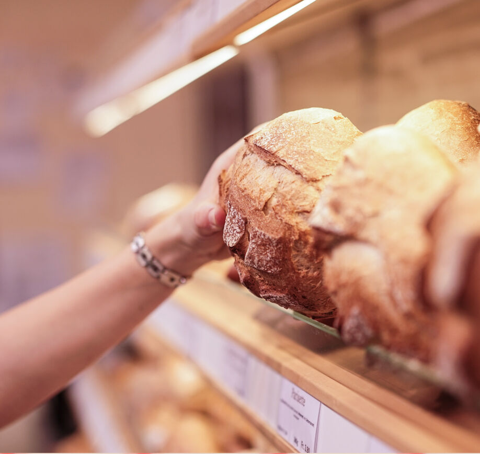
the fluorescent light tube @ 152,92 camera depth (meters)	1.035
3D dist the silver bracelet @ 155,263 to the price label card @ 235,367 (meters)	0.122
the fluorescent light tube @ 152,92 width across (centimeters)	3.0
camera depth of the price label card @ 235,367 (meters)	0.658
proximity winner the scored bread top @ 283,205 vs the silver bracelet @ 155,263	scored bread top
